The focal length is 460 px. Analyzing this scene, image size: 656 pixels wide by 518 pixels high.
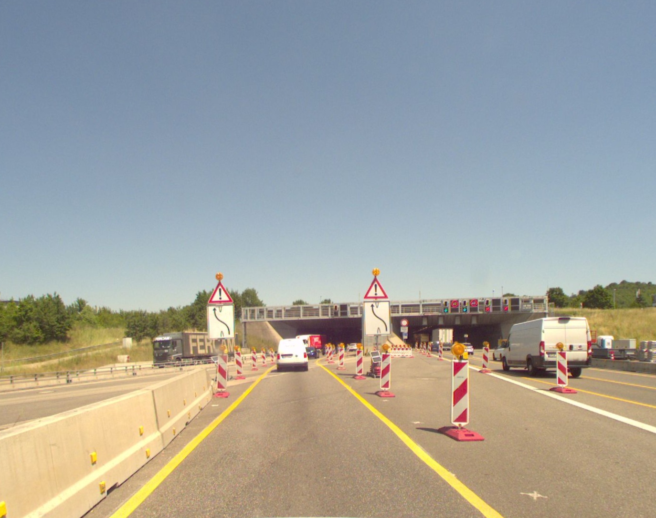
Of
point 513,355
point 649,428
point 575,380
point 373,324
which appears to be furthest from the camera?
point 513,355

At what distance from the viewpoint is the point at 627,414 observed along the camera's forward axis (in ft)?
32.6

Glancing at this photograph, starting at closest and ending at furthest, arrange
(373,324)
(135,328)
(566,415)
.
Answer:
(566,415) < (373,324) < (135,328)

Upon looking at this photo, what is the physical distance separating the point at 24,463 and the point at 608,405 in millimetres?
12388

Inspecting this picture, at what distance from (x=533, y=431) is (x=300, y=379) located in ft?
41.5

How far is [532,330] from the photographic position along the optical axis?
21199 millimetres

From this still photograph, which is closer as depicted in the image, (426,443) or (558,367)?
(426,443)

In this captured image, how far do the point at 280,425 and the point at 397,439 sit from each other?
2435 millimetres

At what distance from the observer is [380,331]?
21.5 m

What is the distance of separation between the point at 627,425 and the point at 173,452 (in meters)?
8.11

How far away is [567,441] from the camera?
7092 mm

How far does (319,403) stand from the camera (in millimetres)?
11792

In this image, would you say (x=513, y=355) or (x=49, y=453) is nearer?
(x=49, y=453)

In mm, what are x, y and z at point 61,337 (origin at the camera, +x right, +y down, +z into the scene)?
(-43044, 12330, 70564)

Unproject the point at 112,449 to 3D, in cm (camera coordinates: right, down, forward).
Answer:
(-241, 207, 473)

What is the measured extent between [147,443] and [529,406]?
923cm

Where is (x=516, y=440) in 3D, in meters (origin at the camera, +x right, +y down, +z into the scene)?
(2.96, 2.83, 7.16)

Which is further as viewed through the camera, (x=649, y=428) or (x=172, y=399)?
(x=649, y=428)

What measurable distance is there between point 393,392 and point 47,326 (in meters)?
70.4

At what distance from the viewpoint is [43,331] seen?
6634 centimetres

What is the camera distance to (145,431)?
585cm

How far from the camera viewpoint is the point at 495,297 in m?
80.7

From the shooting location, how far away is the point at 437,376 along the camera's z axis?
2126cm
